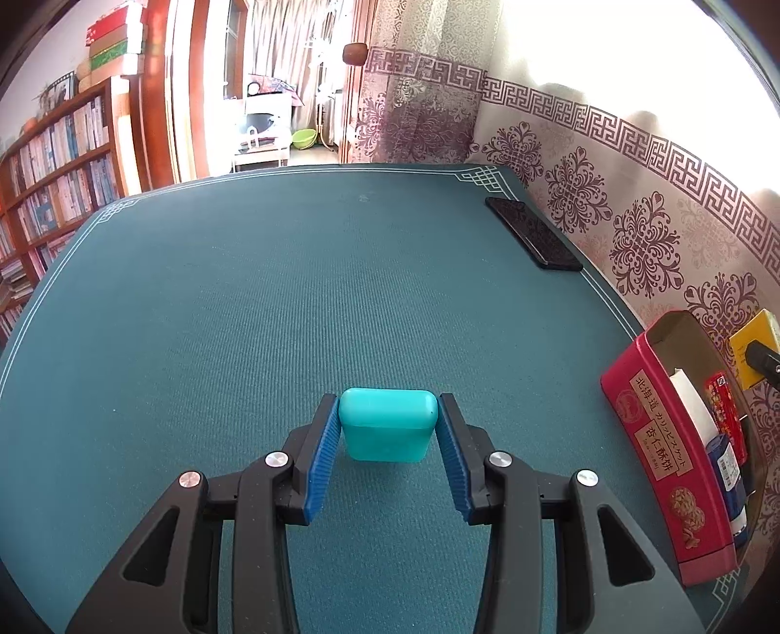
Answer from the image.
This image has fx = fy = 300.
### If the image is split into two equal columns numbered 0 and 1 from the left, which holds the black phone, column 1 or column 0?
Column 1

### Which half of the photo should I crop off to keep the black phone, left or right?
Left

